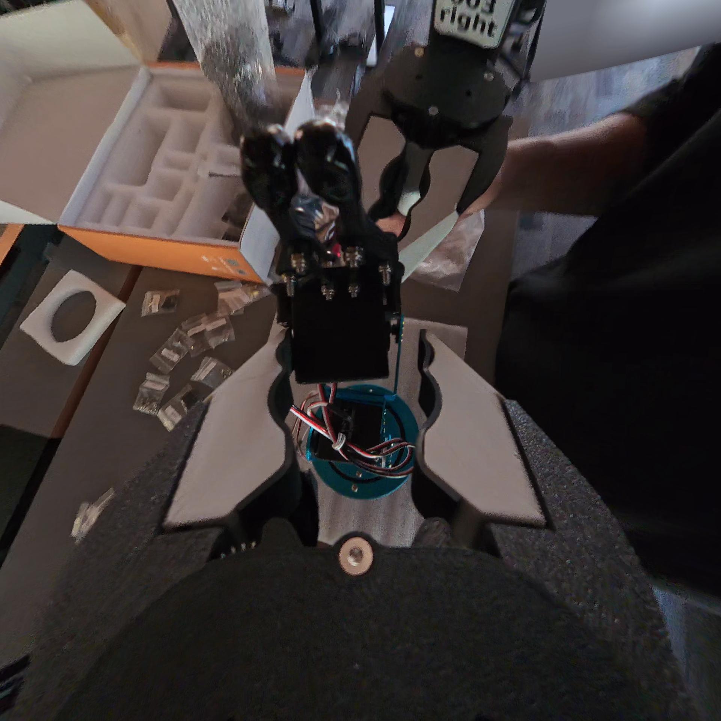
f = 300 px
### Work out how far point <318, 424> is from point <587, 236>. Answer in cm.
28.8 centimetres

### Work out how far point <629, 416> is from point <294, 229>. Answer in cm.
24.0 centimetres

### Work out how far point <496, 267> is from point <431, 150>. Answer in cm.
30.6 centimetres

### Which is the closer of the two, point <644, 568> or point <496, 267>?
Point <644, 568>

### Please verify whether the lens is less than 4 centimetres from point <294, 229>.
No

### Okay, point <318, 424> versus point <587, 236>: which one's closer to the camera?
Point <318, 424>

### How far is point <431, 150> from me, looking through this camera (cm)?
18.8 centimetres

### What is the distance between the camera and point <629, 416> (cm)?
20.2 centimetres

